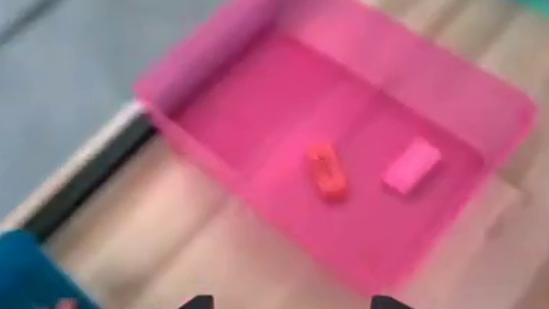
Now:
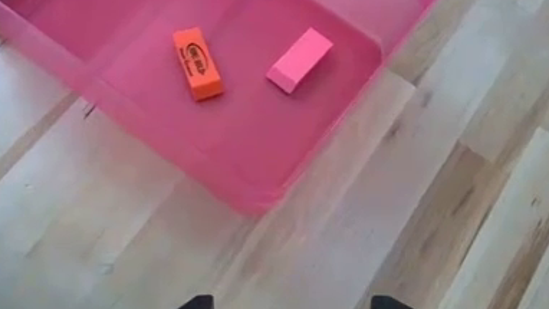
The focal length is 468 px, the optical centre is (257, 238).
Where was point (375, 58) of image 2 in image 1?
[479, 166]
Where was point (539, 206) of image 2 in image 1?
out of view
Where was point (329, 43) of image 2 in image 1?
[438, 153]
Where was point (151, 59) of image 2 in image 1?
[290, 167]
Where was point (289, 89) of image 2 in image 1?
[403, 192]
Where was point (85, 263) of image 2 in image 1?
out of view
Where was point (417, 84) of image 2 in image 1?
[518, 187]
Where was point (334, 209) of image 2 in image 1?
[441, 295]
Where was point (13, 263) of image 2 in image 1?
out of view
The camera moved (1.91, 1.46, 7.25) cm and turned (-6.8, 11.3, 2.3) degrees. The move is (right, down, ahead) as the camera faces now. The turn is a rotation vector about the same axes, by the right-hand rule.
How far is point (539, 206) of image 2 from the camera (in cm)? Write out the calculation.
In image 1: out of view, so can't triangulate
Depth by eye ≈ 32.1 cm
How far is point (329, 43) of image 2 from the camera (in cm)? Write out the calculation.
In image 1: (438, 153)
Lens distortion: small
Without the rotation = (438, 153) rotated by (6.8, -11.3, -2.3) degrees = (337, 95)
Disparity in y = 95 - 43 = 52 px
Pixels from centre = 95 - 238 = -143 px
Depth = (focal length * move down - pixels from centre * move ahead) / disparity = (468 * 1.46 - (-143) * 7.25) / 52 = (683.28 - (-1036.75)) / 52 = 1720.03 / 52 = 33.1 cm
